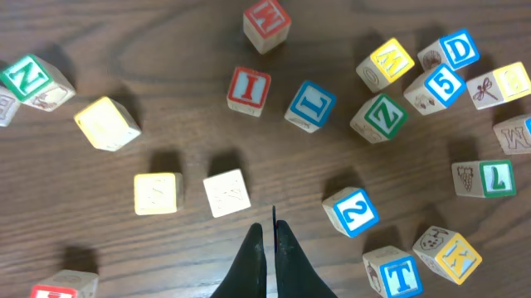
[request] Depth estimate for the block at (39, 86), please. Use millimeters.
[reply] 204 mm
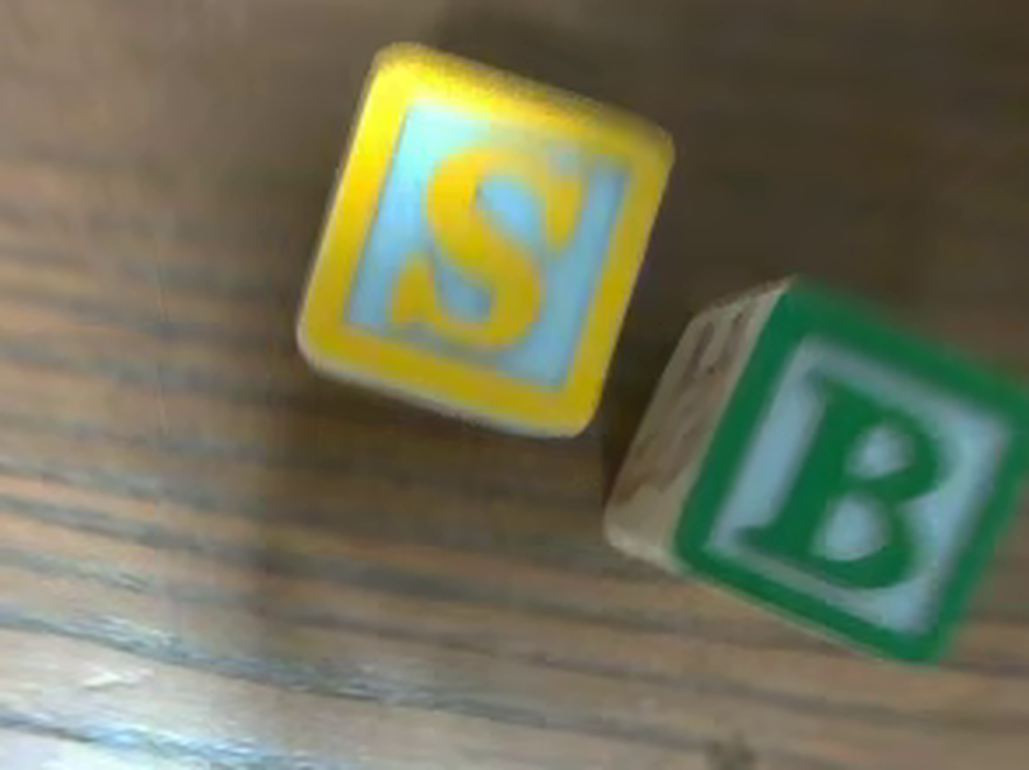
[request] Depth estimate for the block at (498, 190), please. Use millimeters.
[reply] 110 mm
